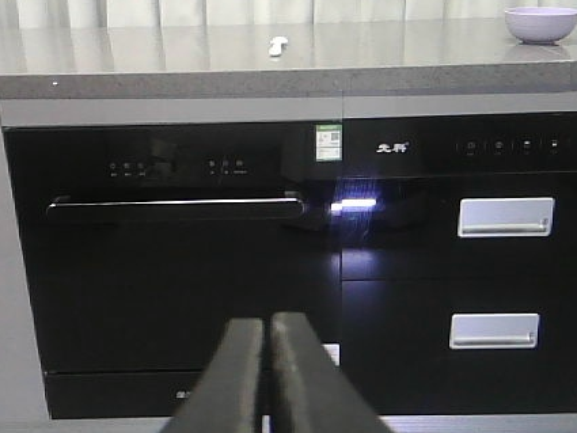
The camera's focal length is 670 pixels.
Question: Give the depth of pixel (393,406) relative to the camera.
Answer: Approx. 1.35 metres

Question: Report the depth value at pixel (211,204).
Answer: Approx. 1.15 metres

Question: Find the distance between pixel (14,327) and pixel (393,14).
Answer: Approx. 1.14 metres

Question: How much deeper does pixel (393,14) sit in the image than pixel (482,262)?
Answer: Approx. 0.48 metres

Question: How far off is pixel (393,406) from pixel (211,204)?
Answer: Approx. 0.55 metres

